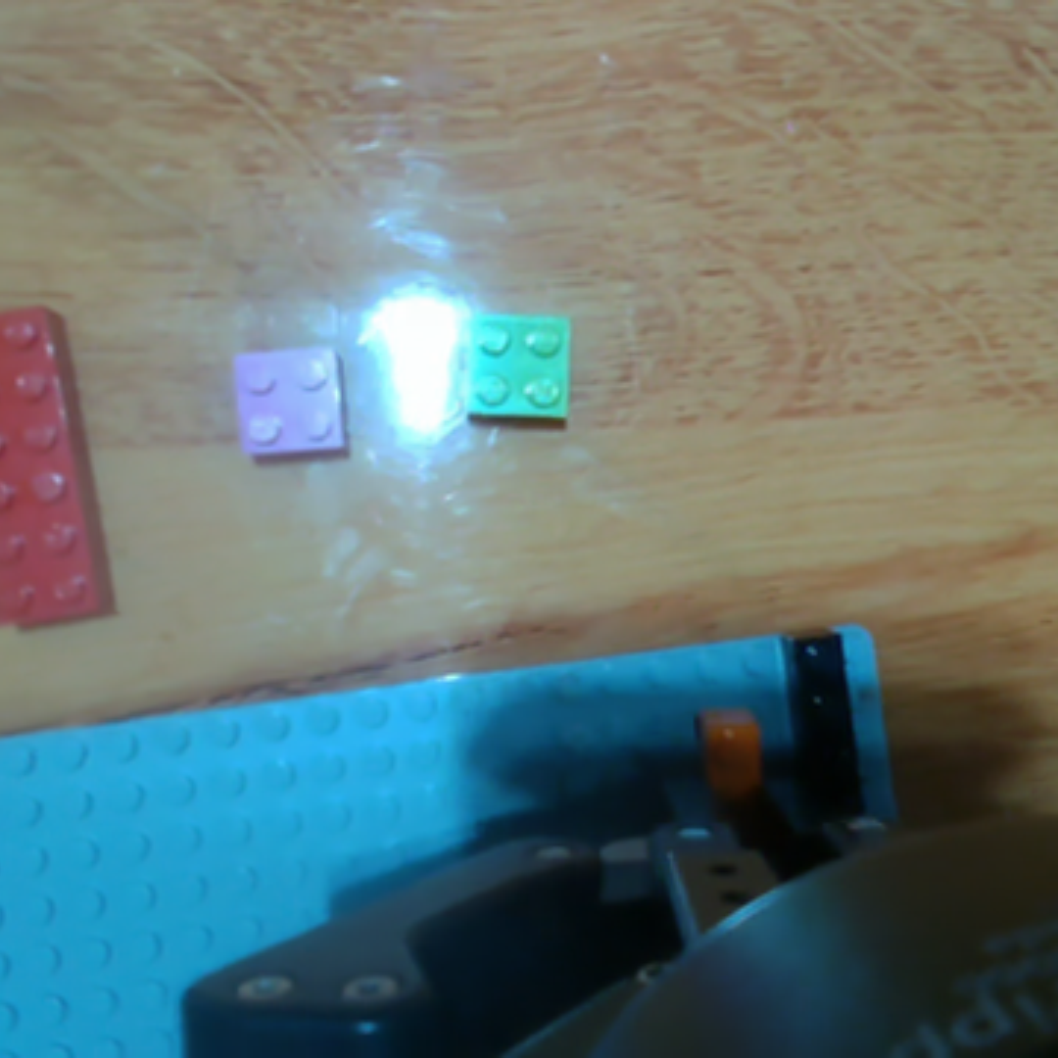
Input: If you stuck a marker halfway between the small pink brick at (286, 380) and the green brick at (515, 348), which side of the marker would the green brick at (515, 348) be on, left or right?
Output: Right
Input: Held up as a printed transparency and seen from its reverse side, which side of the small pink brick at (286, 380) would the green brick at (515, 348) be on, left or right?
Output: Left
